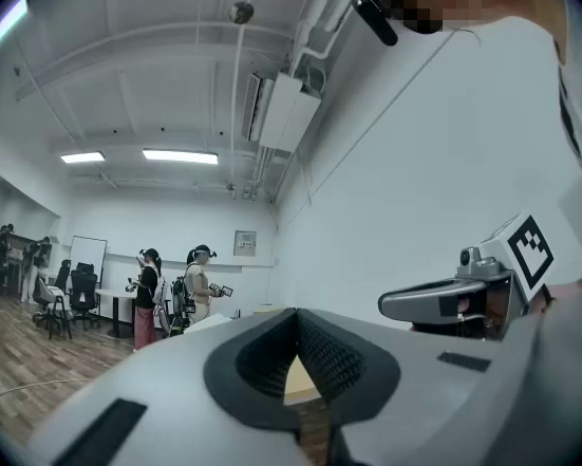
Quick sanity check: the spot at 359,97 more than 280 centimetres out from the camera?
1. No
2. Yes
1
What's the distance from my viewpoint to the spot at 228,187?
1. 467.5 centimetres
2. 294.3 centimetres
2
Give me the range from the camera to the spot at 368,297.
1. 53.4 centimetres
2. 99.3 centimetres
2
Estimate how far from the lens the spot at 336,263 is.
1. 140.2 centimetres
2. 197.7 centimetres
1
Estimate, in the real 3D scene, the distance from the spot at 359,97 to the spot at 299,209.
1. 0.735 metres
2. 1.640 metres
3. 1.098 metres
2
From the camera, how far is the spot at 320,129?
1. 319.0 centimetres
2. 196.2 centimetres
2
